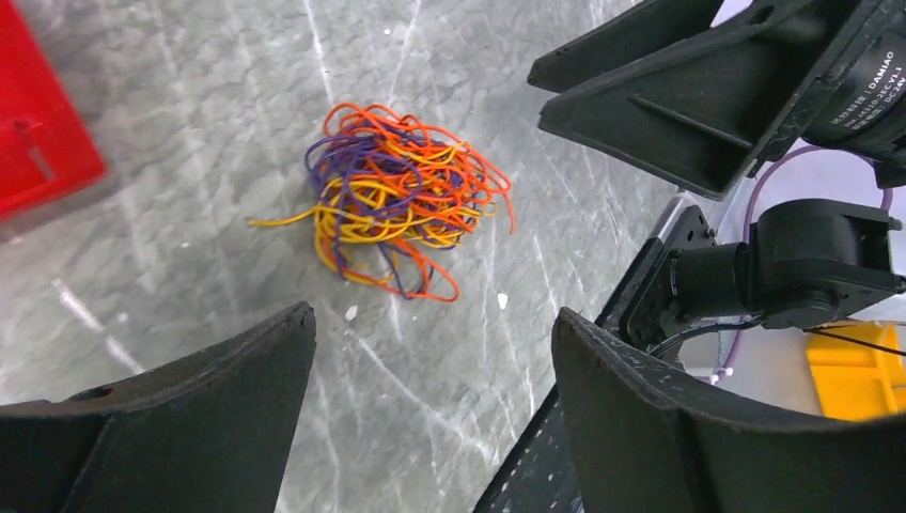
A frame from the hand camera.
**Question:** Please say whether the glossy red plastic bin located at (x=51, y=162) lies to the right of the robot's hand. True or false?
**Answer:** false

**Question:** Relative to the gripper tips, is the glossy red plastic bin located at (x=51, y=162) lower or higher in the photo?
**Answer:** higher

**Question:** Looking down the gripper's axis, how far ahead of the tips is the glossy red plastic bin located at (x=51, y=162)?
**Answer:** 1.3 in

